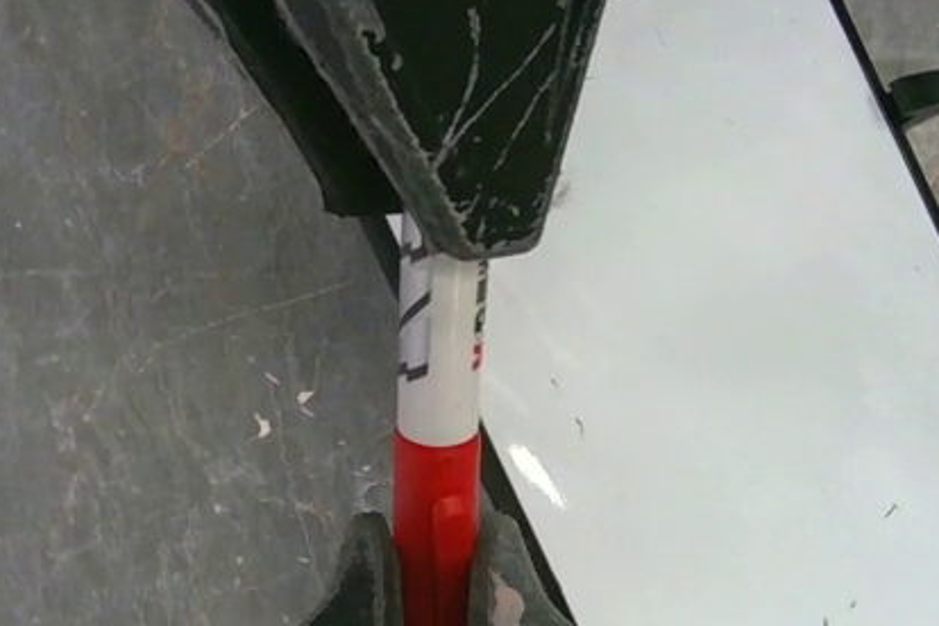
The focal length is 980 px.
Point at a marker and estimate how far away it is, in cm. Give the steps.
Pixel: (443, 284)
Edge pixels: (396, 455), (480, 457)
Span in pixels = sqrt((480 - 396)^2 + (457 - 455)^2) = 84 px
Physical span: about 1.0 cm
Distance from the camera = focal length * physical span / span in pixels = 980 * 1.0 / 84 = 11.7 cm
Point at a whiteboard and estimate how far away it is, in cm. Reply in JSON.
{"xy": [770, 447], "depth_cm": 29.5}
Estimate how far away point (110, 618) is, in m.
0.478
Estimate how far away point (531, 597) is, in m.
0.108
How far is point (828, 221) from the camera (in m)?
0.325
